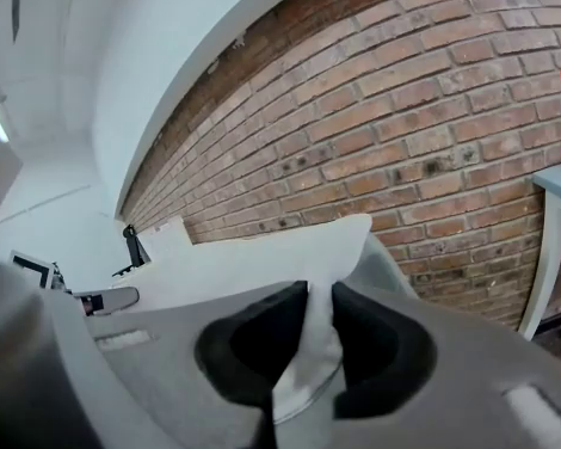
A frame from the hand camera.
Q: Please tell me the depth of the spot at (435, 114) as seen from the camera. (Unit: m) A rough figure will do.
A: It's about 0.27 meters away.
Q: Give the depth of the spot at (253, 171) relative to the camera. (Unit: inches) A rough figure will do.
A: 25 inches or so.
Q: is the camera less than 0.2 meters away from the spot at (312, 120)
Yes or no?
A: No
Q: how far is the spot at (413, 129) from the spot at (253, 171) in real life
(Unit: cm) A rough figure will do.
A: Around 53 centimeters, point to point.
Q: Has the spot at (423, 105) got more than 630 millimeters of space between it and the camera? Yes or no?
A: No
